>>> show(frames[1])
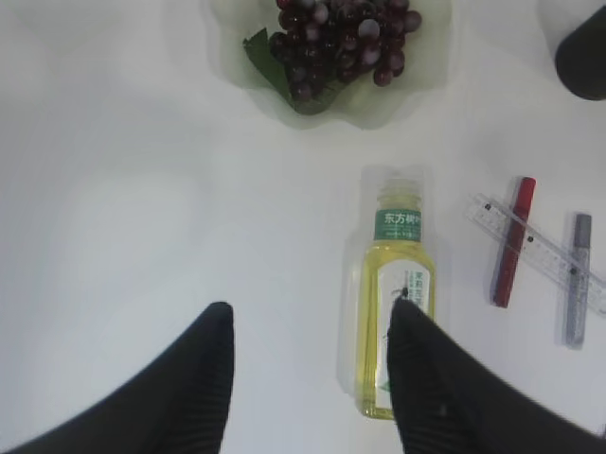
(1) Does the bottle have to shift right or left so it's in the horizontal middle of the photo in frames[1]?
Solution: left
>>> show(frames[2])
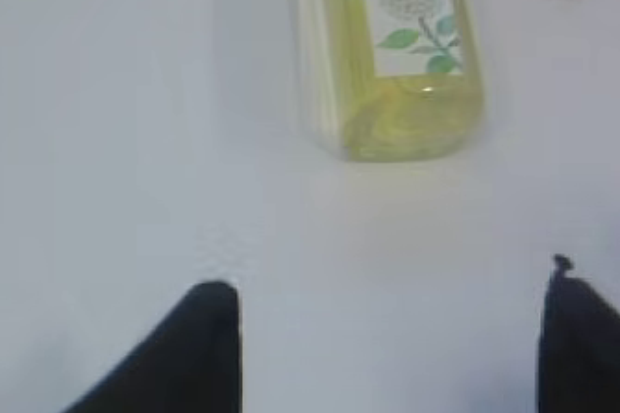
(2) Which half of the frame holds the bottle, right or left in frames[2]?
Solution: right
